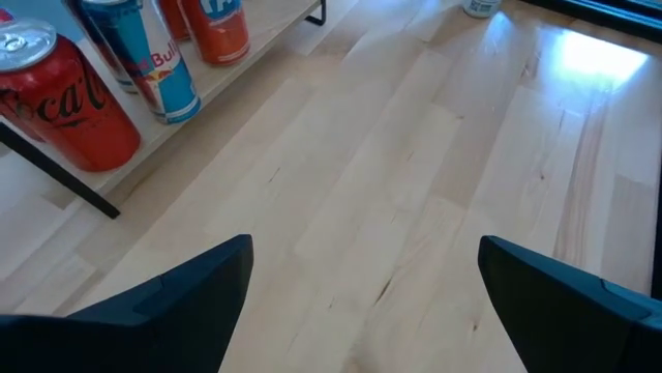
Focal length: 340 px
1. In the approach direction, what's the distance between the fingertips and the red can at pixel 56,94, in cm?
15.4 centimetres.
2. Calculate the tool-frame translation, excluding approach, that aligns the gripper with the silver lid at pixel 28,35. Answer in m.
0.229 metres to the left and 0.078 metres up.
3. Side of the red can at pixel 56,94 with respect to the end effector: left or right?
Left.
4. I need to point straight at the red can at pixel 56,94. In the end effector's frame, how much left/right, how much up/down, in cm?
21.3 centimetres to the left and 3.8 centimetres up.
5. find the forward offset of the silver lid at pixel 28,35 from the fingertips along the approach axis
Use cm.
16.3 centimetres.
